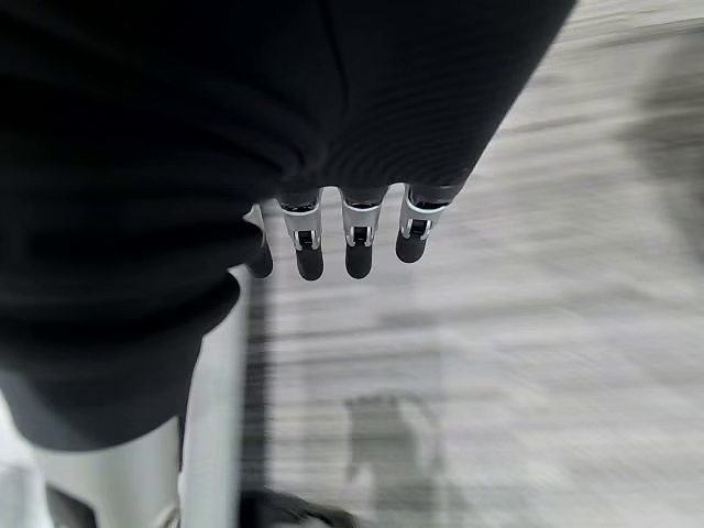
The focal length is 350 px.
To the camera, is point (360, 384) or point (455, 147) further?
point (360, 384)

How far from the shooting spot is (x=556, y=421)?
49.1 centimetres

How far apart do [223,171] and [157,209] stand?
0.012 m

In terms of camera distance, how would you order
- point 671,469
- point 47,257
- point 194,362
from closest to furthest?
1. point 47,257
2. point 194,362
3. point 671,469

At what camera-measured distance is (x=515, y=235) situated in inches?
21.58

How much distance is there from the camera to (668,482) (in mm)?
441

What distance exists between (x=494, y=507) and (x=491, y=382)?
0.568 feet

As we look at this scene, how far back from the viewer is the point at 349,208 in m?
0.169

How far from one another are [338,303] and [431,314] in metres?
0.159

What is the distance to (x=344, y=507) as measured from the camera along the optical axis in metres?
0.558

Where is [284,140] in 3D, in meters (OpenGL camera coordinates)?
(-0.009, 0.025, -0.061)

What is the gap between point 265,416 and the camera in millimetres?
619

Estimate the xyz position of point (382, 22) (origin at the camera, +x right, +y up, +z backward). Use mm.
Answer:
(7, 38, -51)

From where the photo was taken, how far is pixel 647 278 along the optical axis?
0.490 metres

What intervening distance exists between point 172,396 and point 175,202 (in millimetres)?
32

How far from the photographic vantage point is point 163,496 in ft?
0.197

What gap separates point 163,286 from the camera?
0.169 ft

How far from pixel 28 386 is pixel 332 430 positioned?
58.7 centimetres

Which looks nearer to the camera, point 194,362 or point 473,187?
point 194,362

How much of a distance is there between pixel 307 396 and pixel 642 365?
49.3 cm

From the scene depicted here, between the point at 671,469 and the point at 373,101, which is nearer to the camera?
the point at 373,101

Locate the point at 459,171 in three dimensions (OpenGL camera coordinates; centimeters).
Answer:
(3.5, 3.1, -9.8)

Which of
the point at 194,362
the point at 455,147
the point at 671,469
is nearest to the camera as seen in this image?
the point at 194,362
